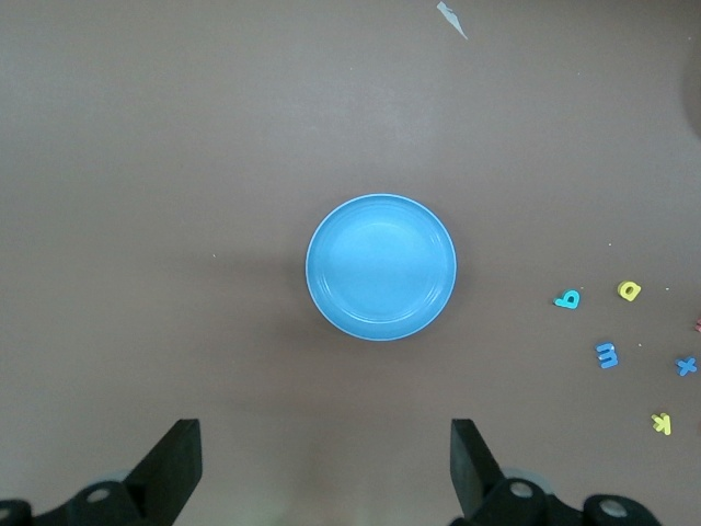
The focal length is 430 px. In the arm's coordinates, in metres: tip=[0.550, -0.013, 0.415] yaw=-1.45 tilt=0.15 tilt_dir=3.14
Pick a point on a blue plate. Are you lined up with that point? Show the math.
Blue plate: pixel (380, 254)
Where the gripper would land: (351, 242)
Offset right in the picture ≈ 0.038 m
Offset up in the picture ≈ -0.017 m
Picture right, in the arm's axes = (cos(yaw), sin(yaw)) = (cos(-1.45), sin(-1.45)) = (0.121, -0.993)
Picture up, in the arm's axes = (-sin(yaw), cos(yaw)) = (0.993, 0.121)
Move = offset right × picture right + offset up × picture up = 0.038 × (0.121, -0.993) + (-0.017) × (0.993, 0.121) = (-0.012, -0.040) m
Target = tip + move = (0.550, -0.013) + (-0.012, -0.040) = (0.538, -0.053) m
Length of the move = √((-0.012)² + (-0.040)²) = 0.042 m
Lined up (within 0.02 m)? 0.042 ≥ 0.02, so no
